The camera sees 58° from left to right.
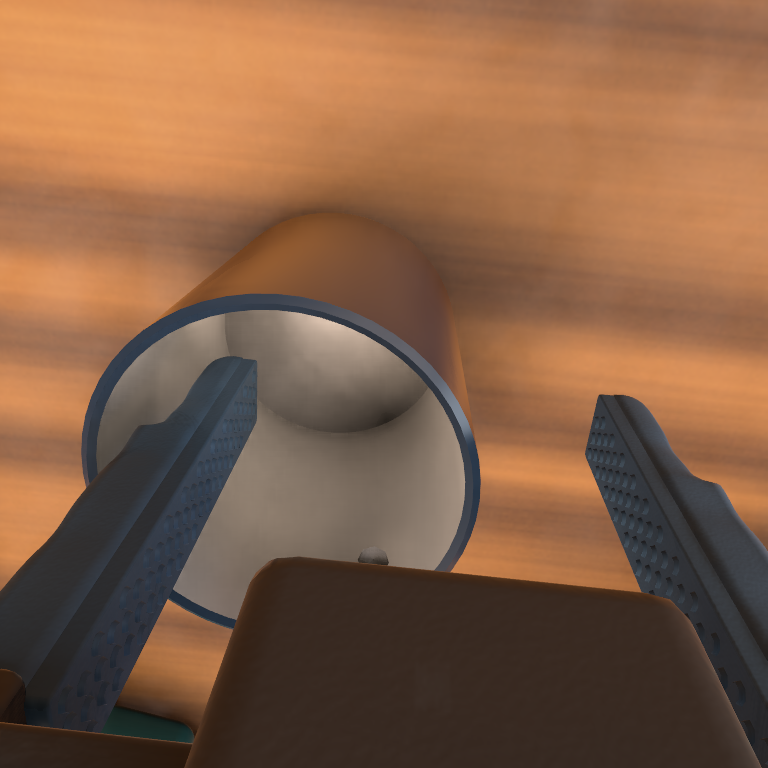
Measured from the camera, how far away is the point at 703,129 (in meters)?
0.195

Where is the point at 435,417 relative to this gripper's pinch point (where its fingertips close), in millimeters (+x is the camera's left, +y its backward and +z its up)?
(-5, -32, -4)

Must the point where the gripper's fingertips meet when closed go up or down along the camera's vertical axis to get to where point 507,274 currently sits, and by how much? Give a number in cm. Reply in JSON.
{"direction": "up", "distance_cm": 4.0}

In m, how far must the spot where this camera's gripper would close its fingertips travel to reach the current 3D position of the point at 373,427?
0.066

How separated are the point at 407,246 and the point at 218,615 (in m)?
0.110

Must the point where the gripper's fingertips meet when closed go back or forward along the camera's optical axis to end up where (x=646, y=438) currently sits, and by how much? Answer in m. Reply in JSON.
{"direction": "back", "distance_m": 0.025}

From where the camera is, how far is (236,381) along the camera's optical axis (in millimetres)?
153

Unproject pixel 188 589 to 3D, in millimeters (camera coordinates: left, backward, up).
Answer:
(43, -154, -46)

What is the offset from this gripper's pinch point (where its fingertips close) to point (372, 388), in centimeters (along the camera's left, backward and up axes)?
(1.3, -5.9, 0.4)

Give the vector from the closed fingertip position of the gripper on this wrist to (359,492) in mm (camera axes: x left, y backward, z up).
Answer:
(17, -31, -25)

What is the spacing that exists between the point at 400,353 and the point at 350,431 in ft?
0.367

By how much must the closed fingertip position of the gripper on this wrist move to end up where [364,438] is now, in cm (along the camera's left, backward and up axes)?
(1.6, -6.0, -1.2)

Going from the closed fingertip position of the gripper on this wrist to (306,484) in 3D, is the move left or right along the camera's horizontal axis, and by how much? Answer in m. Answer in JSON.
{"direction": "left", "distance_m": 0.032}

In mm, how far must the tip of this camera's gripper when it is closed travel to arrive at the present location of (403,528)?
31

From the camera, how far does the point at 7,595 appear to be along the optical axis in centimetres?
8.8

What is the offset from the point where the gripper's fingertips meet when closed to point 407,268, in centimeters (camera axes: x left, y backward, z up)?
(0.4, -0.7, 3.5)

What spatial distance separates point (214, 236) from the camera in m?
0.216

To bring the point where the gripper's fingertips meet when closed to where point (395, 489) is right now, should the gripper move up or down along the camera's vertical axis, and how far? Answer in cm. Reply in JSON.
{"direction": "down", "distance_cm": 2.3}

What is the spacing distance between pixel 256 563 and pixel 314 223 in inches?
3.56

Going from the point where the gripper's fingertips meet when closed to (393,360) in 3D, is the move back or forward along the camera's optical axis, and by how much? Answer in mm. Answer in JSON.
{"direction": "forward", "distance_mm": 54}
